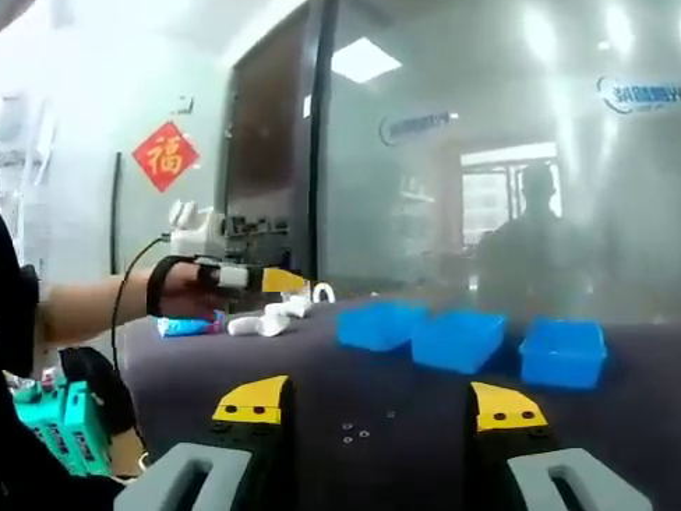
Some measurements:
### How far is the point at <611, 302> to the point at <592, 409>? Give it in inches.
15.1

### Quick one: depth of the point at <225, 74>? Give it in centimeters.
168.4

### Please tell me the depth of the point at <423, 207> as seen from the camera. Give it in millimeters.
776

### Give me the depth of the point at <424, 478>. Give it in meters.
0.184

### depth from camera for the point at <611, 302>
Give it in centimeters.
42.8

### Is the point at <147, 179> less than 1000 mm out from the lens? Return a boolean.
False

